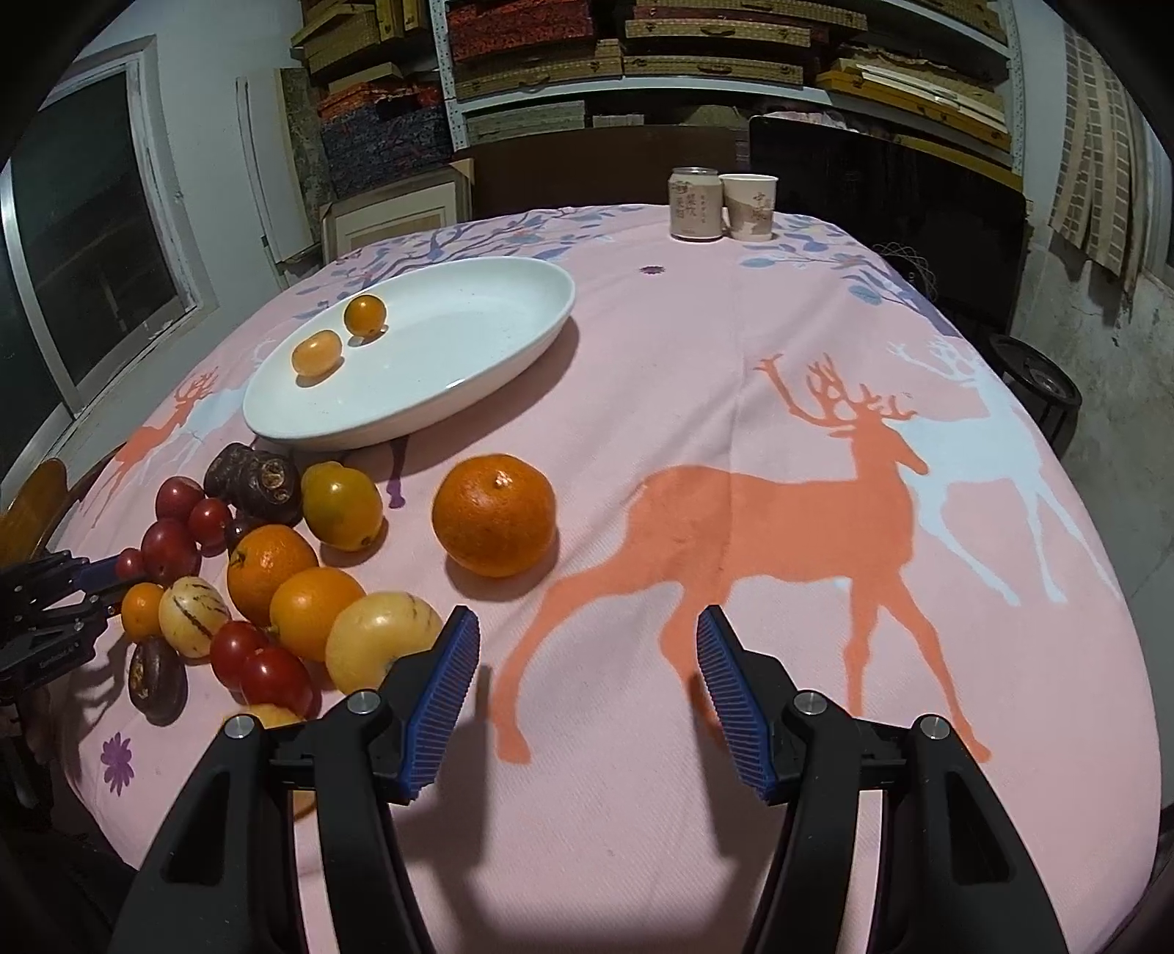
the depth move for the yellow fruit at [381, 627] to reach the white plate at [467, 326], relative to the camera, is farther
With the orange at [495, 505] as reference, camera depth of the white plate at [467, 326]: farther.
In the frame, the white plate at [467, 326] relative to the pink cloth at [943, 528] is on the left.
If the paper cup were picked up and set down at the orange at [495, 505], it would have traveled across the image to the left.
